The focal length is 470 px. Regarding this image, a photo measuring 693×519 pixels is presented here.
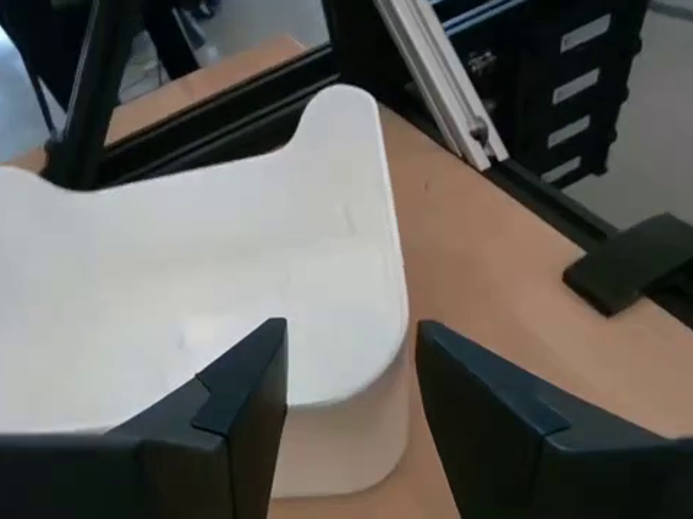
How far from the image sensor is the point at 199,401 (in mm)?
67

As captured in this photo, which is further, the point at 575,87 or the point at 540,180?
the point at 575,87

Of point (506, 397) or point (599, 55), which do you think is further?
point (599, 55)

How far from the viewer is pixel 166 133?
0.31 meters

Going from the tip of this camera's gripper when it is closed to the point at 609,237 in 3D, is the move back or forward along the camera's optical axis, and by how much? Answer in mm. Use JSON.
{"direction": "forward", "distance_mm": 100}

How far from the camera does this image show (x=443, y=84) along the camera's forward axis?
277 millimetres

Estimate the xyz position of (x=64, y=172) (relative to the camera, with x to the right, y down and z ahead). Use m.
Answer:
(-0.173, -0.054, 0.273)

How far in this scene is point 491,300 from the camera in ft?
0.67

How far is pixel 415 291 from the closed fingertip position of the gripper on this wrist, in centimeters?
10.9

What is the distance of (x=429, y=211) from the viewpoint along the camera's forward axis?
9.68 inches

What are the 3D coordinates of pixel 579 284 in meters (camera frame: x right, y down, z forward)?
(0.094, 0.010, 0.196)

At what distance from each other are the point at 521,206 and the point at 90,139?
9.72 inches

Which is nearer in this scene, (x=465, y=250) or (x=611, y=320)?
(x=611, y=320)

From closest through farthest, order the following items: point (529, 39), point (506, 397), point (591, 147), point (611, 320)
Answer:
point (506, 397) → point (611, 320) → point (529, 39) → point (591, 147)

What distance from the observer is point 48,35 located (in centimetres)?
48.3

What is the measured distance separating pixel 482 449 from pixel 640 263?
15.7 cm

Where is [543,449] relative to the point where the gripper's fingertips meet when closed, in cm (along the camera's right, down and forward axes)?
(2.3, 0.3, -5.1)

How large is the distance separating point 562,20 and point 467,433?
40.0cm

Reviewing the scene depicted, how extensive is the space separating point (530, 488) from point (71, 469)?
5.5 cm

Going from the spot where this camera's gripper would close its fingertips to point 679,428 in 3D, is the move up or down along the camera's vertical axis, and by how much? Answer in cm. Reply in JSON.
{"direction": "down", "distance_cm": 3.5}

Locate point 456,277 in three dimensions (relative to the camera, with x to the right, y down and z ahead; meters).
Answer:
(0.049, 0.008, 0.215)

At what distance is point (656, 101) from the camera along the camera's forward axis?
1.15 metres

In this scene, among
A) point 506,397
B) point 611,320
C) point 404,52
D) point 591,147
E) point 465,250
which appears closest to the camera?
point 506,397

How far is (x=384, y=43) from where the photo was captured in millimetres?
316

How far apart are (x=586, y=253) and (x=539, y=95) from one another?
0.845 ft

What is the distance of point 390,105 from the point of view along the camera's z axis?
0.32 meters

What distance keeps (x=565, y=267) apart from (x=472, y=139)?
10.0 cm
